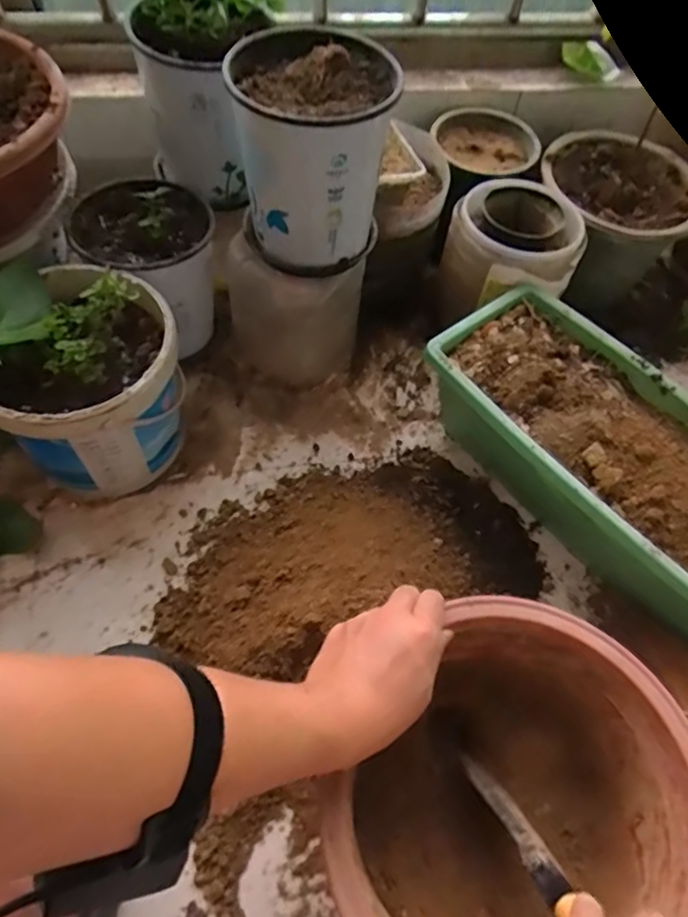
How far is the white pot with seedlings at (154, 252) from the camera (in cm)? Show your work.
Endpoints: (79, 201), (212, 335)
Actual span ~ 23.4 cm
Span in the image = sqrt((212 - 79)**2 + (335 - 201)**2) = 189 px
Focal length ~ 590 px
Depth = focal length * actual span / span in the image = 590 * 23.4 / 189 = 73.0 cm
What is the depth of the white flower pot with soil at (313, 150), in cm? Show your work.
Endpoints: (312, 25), (312, 275)
Actual span ~ 25.6 cm
Span in the image = 275 - 25 = 250 px
Depth = focal length * actual span / span in the image = 590 * 25.6 / 250 = 60.4 cm
